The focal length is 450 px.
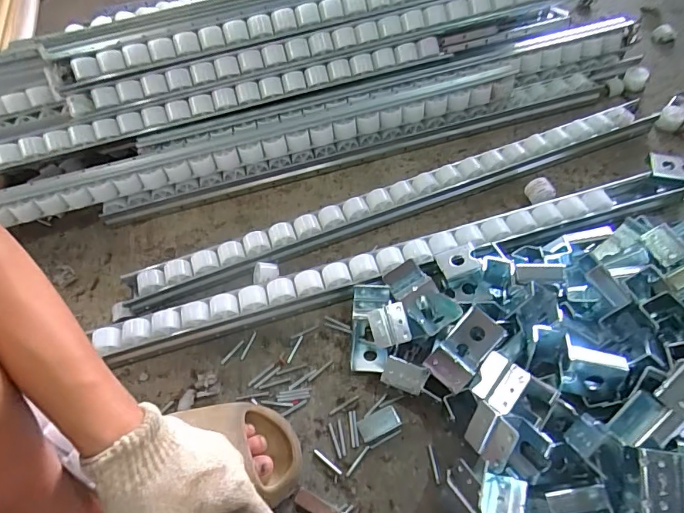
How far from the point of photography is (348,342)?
560 millimetres

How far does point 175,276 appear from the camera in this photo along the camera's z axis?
23.19 inches

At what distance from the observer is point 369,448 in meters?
0.49

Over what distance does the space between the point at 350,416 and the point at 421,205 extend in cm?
30.4

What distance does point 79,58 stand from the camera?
0.65 m

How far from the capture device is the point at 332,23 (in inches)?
26.28

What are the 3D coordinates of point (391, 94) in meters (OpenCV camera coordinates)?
(0.076, -0.247, 0.692)

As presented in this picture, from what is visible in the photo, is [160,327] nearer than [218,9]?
Yes

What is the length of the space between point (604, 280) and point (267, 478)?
1.263 feet

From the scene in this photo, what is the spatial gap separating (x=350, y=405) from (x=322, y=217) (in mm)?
251

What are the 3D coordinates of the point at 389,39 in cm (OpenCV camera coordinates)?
(7.2, -32.8, 68.6)

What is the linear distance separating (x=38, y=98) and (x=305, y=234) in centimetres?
48.3

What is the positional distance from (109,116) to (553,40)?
27.66 inches

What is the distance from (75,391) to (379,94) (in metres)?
0.57

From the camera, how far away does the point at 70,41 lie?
658 mm

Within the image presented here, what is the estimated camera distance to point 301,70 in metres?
0.69

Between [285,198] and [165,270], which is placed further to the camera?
[285,198]

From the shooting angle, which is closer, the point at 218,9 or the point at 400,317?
the point at 400,317

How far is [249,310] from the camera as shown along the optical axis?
1.829 ft

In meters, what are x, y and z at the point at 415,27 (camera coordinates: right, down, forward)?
(0.111, -0.346, 0.687)

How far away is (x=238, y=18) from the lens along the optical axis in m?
0.66

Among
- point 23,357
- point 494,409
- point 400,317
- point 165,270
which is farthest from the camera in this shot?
point 165,270

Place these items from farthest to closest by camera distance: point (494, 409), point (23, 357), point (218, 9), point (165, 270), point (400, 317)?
point (218, 9) > point (165, 270) > point (400, 317) > point (494, 409) > point (23, 357)
